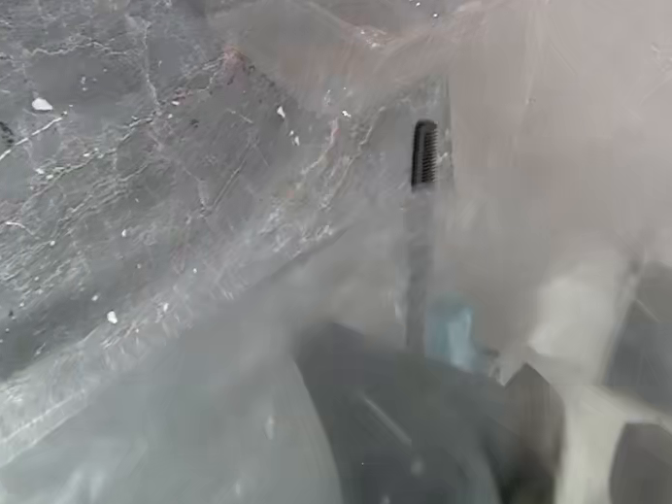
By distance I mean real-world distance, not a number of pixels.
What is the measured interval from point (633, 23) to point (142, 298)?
1.471 feet

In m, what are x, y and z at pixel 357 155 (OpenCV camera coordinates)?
(0.015, -0.068, 0.474)

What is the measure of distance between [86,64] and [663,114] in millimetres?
475

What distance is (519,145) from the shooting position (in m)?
0.640

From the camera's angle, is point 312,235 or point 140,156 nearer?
point 140,156

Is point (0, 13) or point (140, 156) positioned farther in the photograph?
point (140, 156)

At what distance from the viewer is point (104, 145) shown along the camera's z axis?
0.297 meters

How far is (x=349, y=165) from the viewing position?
0.464 m

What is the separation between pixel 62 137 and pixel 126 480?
0.168 meters

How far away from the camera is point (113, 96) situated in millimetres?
295

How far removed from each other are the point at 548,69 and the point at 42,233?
47.4 centimetres

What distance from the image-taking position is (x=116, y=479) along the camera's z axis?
345mm

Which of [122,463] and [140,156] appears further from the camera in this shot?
[122,463]

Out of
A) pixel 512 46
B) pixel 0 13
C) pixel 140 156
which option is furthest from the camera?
pixel 512 46

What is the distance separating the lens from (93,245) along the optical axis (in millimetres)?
305

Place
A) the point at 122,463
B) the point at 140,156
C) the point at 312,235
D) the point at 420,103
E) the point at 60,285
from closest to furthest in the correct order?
the point at 60,285 → the point at 140,156 → the point at 122,463 → the point at 312,235 → the point at 420,103

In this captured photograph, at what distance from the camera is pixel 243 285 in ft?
1.299

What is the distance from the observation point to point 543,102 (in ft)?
1.999

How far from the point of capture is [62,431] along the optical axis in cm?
31.4

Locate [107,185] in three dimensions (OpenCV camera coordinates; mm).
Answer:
(-109, -30, 304)

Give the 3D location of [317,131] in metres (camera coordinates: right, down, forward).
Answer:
(-0.013, -0.077, 0.429)

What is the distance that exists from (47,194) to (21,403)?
0.084 meters

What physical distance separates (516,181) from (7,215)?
504 mm
